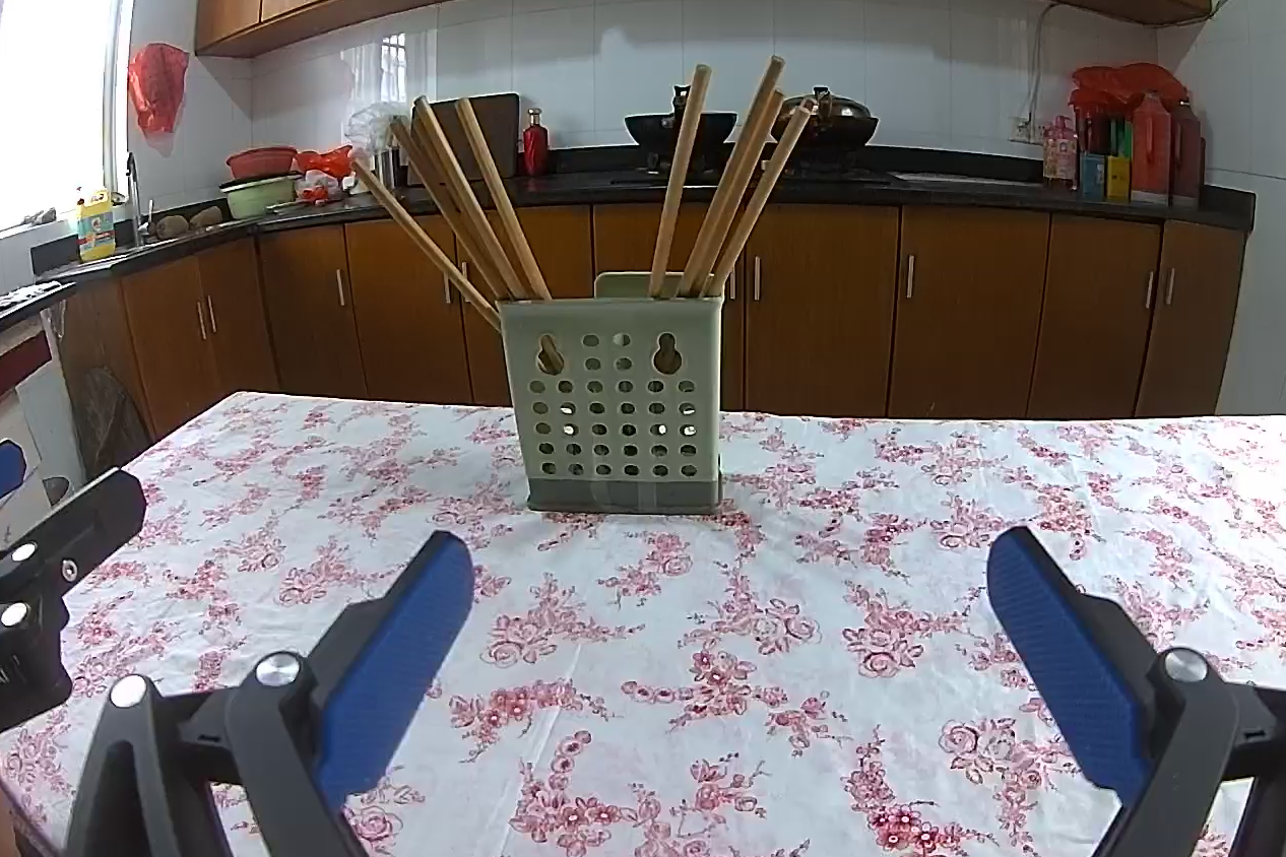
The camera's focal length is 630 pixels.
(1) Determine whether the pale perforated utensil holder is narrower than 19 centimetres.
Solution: yes
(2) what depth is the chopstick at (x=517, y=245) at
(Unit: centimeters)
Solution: 31.8 centimetres
